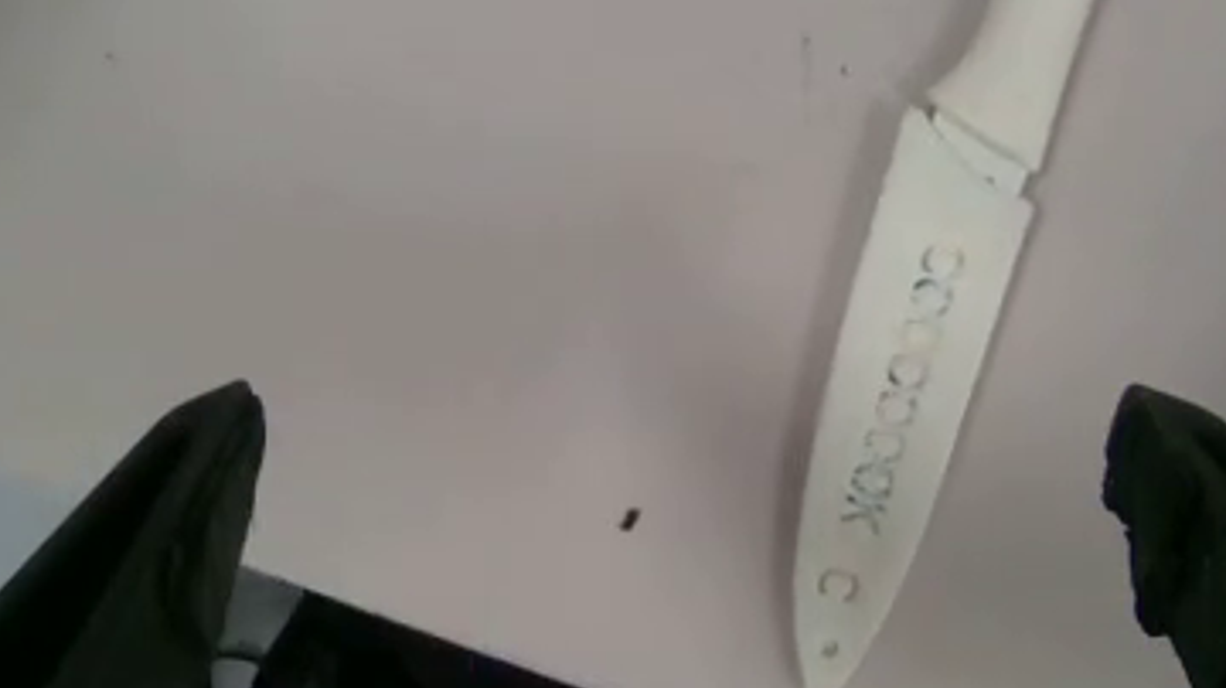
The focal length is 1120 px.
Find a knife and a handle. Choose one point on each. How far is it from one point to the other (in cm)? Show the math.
Knife: at (948, 226), depth ~ 20.3 cm
Handle: at (996, 100), depth ~ 19.7 cm
Offset in the image plane ~ 2.2 cm
Depth offset = 20.3 - 19.7 = 0.6 cm
Distance = sqrt(offset in the image plane**2 + depth offset**2) = sqrt(2.2**2 + 0.6**2) = 2.3 cm
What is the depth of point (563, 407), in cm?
22.5
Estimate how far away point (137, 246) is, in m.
0.236
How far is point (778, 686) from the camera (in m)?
0.226
